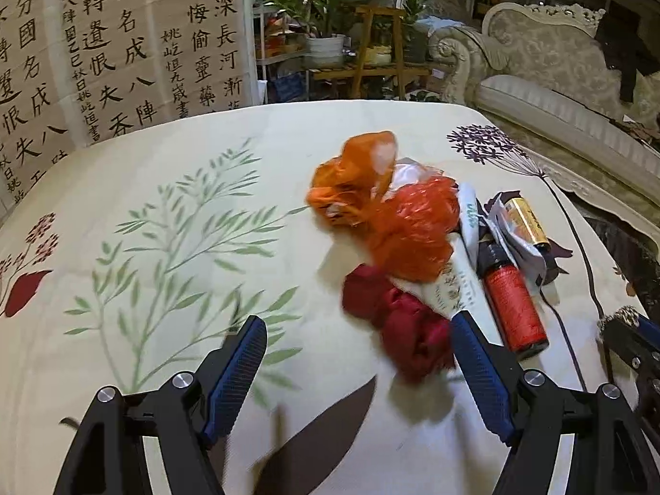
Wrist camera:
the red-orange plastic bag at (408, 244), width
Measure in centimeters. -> 4.3 cm
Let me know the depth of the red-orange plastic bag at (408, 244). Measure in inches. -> 6.0 in
